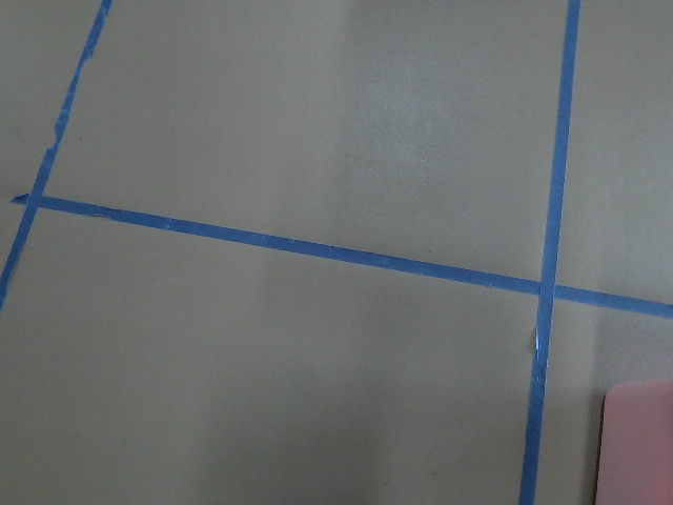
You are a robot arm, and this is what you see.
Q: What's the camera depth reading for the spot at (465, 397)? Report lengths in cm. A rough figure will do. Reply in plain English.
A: Its depth is about 34 centimetres.
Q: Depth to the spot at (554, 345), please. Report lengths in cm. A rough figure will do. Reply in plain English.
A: I'd say 34 centimetres.
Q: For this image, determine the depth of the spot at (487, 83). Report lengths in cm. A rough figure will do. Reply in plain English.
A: Around 39 centimetres.
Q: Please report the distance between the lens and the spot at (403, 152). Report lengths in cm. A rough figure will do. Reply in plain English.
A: Somewhere near 38 centimetres.
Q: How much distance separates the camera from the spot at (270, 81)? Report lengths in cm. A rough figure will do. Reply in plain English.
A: Maybe 40 centimetres.
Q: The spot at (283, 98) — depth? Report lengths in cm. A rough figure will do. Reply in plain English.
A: I'd estimate 40 centimetres.
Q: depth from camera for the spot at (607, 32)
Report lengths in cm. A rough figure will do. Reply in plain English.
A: Close to 40 centimetres.
